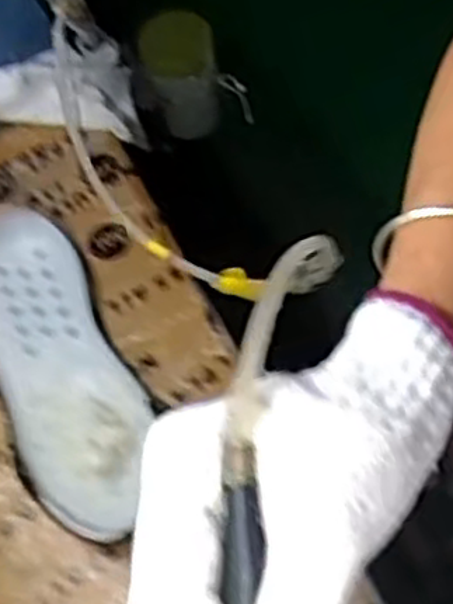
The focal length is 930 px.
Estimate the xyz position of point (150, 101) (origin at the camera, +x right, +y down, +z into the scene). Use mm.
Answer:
(-75, -195, 892)

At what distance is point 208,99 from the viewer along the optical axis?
921 mm

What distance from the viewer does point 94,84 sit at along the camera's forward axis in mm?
816

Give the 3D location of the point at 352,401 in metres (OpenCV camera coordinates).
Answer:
(0.041, 0.031, 0.307)

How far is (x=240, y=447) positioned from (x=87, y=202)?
50.4 cm

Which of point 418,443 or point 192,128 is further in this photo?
point 192,128

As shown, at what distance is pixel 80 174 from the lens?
0.78m

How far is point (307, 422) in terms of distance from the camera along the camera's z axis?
0.30 meters

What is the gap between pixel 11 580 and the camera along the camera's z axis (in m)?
0.65

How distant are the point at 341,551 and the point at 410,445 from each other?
0.04 metres

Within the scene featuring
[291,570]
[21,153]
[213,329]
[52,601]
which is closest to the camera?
[291,570]

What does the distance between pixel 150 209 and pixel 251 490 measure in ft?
1.60

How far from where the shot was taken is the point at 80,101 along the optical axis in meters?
0.77

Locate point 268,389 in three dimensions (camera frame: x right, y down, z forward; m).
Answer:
(0.014, 0.028, 0.311)

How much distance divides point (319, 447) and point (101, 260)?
467 mm

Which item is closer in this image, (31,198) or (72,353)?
(72,353)

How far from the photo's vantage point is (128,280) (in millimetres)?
732

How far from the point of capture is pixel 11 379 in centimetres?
69.1

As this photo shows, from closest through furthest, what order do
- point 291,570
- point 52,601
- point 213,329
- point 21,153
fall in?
point 291,570, point 52,601, point 213,329, point 21,153

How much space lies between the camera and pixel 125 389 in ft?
2.21

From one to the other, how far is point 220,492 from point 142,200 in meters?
0.49

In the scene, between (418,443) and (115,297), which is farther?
(115,297)
